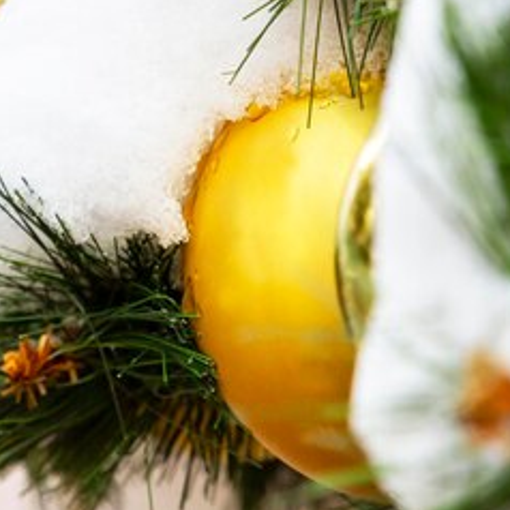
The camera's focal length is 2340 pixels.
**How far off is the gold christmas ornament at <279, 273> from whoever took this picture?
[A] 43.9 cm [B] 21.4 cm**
[A] 43.9 cm

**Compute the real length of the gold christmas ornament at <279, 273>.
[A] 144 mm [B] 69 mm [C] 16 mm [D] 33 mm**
[B] 69 mm

